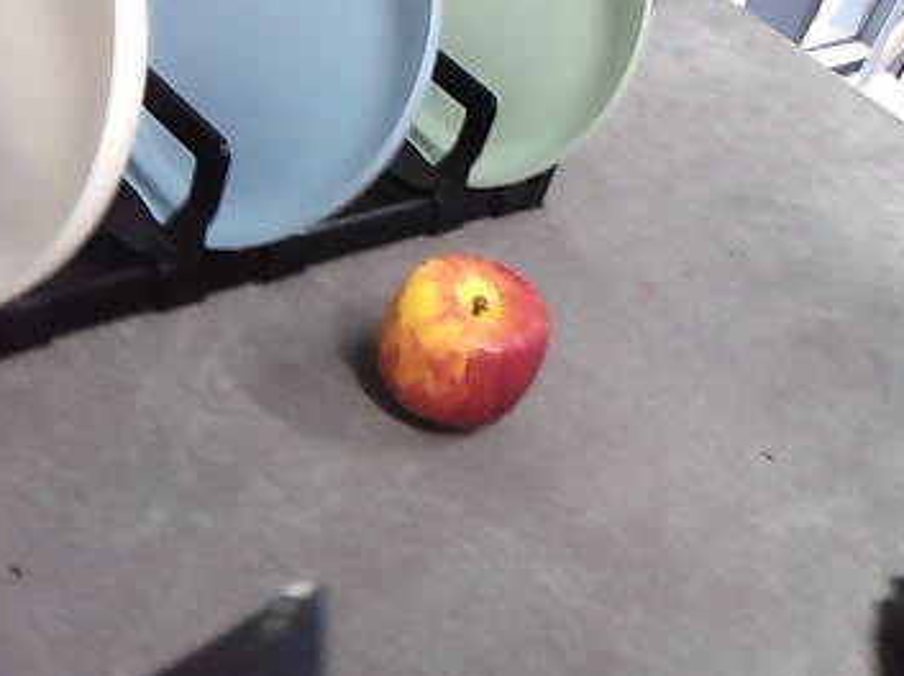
Pulling the blue plate located at (277,16) to centre it in the picture: is the trailing edge its left or right side?
Left.
Should the camera pan right to bring the blue plate located at (277,16) to the centre of the shot?
No.
